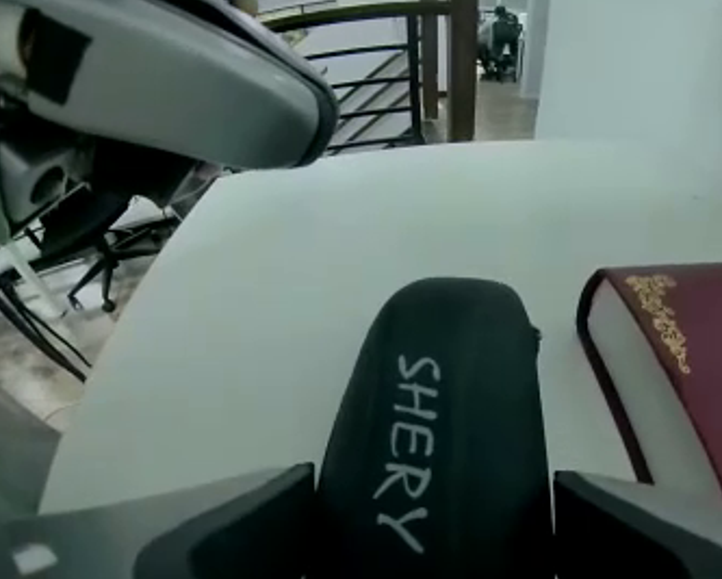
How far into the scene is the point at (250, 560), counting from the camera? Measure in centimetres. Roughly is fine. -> Around 7 cm.
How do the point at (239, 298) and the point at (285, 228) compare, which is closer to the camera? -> The point at (239, 298).
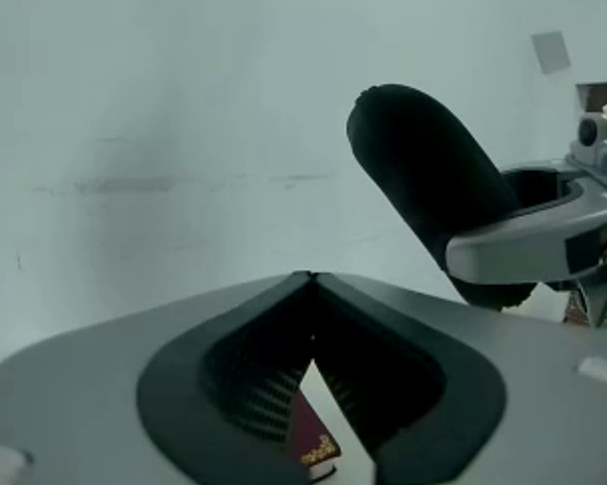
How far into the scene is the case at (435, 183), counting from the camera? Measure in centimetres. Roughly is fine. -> Around 14 cm.
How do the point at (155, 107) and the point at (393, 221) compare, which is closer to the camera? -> The point at (155, 107).
